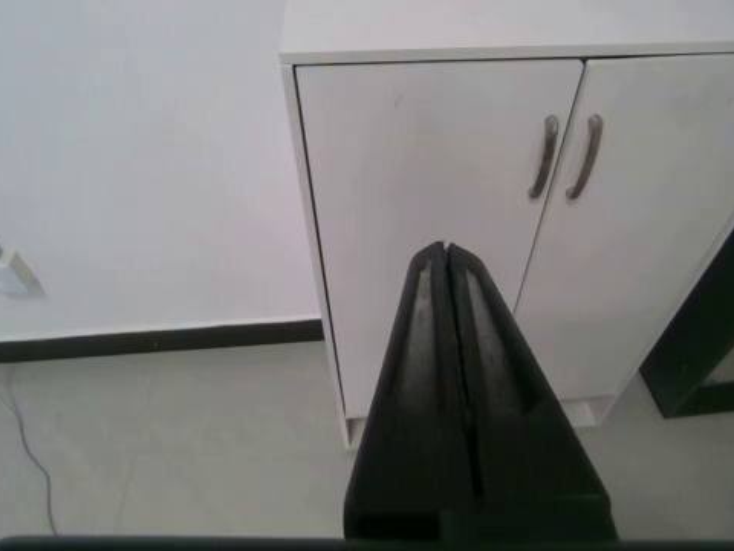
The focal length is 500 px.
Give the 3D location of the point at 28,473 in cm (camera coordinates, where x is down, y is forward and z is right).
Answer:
(37.5, 99.7, -63.8)

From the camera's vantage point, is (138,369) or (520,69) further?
(138,369)

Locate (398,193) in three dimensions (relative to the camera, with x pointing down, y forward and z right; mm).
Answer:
(-82, 507, 32)

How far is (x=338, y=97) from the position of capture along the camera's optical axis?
42.6cm

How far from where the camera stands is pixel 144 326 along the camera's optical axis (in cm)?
109.4

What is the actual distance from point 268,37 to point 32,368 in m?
0.910

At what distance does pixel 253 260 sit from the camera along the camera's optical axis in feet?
3.190

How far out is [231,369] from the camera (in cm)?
111.9

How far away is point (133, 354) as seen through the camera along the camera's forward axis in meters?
1.146

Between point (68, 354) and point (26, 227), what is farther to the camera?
point (68, 354)

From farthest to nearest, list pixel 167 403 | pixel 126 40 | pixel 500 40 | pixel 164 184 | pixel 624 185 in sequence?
pixel 167 403, pixel 164 184, pixel 126 40, pixel 624 185, pixel 500 40

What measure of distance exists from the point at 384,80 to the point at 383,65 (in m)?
0.013

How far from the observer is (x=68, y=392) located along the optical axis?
3.604 ft

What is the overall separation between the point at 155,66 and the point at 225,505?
29.26 inches

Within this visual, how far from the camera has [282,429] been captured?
3.387 ft

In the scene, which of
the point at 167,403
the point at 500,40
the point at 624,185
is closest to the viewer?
the point at 500,40

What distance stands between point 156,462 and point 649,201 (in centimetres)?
95.9

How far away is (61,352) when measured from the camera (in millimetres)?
1130

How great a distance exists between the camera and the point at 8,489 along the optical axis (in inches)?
38.58

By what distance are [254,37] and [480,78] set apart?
0.375 m

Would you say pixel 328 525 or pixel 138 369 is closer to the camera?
pixel 328 525

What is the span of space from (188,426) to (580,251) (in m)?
0.830

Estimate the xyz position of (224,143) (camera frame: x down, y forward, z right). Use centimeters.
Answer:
(-20.1, 78.5, -21.5)
